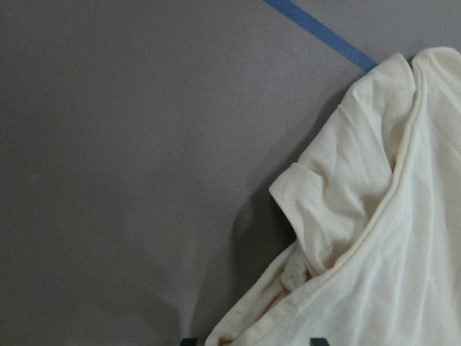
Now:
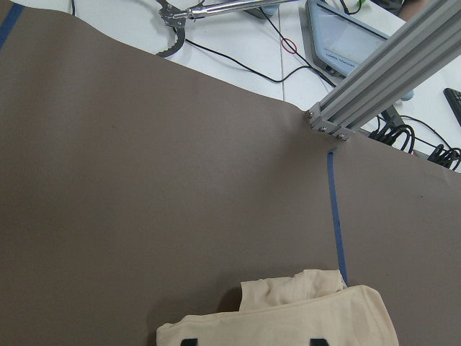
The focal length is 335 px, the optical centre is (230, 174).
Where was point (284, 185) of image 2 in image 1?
out of view
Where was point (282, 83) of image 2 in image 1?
out of view
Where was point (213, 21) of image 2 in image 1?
out of view
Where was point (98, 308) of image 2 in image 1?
out of view
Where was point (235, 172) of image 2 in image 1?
out of view
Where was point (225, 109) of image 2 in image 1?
out of view
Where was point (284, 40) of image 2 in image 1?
out of view
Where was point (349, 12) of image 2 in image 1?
out of view
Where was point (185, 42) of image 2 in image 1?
out of view
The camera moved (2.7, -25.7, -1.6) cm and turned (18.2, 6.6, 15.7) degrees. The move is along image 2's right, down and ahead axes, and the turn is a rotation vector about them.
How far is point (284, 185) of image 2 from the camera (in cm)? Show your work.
Match in image 1: out of view, so can't triangulate
Estimated depth ≈ 40.2 cm
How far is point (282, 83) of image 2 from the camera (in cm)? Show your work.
Match in image 1: out of view, so can't triangulate
Estimated depth ≈ 66.3 cm
